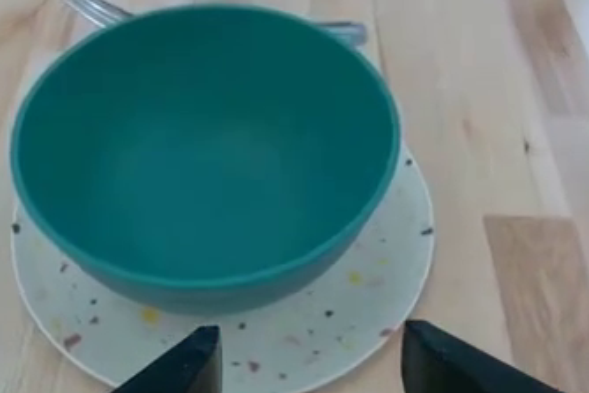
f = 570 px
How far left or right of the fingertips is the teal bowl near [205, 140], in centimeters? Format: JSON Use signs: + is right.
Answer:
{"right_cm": -3.6}
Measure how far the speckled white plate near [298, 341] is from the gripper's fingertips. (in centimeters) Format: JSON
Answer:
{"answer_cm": 13.9}
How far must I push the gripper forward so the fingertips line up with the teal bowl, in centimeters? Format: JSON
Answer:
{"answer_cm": 19.4}
